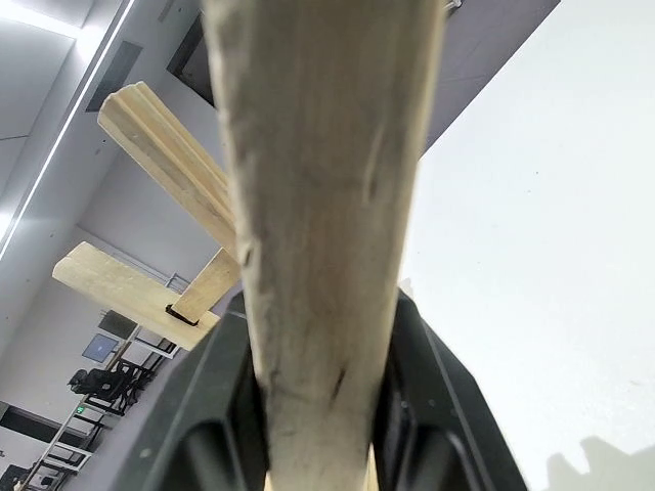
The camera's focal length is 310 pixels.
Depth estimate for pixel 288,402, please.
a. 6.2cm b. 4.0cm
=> a.
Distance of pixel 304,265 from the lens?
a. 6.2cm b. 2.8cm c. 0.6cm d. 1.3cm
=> a.
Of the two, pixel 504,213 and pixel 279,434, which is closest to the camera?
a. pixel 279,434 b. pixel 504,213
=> a.
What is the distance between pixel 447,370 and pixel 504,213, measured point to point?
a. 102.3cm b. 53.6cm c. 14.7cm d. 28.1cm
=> d.
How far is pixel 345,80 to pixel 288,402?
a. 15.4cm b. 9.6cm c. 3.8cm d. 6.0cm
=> d.
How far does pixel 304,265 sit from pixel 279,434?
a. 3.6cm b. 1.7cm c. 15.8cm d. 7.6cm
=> a.
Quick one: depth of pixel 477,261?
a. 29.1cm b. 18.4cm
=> a.
